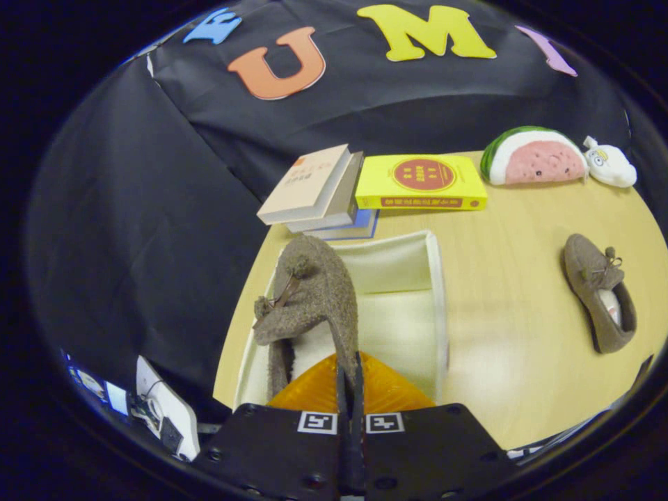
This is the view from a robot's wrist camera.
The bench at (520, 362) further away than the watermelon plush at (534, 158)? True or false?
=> False
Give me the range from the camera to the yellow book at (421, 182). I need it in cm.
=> About 40.8 centimeters
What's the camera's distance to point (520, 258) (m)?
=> About 0.274 meters
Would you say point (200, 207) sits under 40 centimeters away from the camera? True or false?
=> False
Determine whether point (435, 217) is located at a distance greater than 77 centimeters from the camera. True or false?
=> False
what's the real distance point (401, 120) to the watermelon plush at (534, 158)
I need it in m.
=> About 0.434 meters
